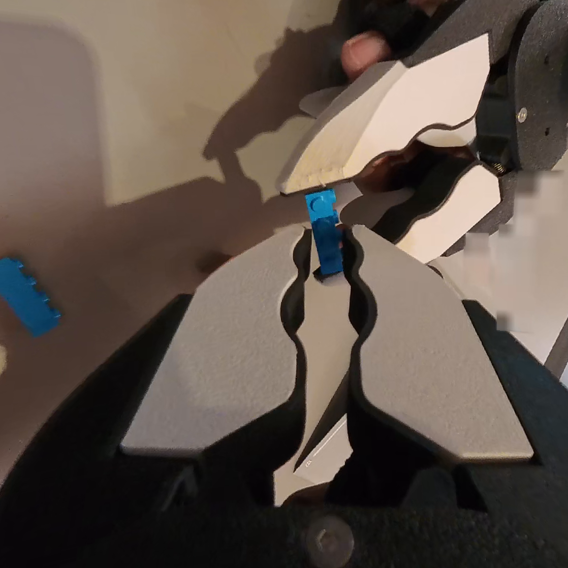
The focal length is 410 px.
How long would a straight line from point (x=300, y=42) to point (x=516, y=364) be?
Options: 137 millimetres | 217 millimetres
217 millimetres
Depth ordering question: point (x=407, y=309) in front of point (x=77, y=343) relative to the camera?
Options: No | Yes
Yes
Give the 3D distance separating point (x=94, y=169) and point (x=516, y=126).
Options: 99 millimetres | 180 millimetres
180 millimetres
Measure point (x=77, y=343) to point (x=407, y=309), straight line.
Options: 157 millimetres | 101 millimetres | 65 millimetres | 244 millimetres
157 millimetres
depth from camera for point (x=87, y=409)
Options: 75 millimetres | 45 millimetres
75 millimetres
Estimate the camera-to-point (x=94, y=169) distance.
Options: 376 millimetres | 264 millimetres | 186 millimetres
186 millimetres
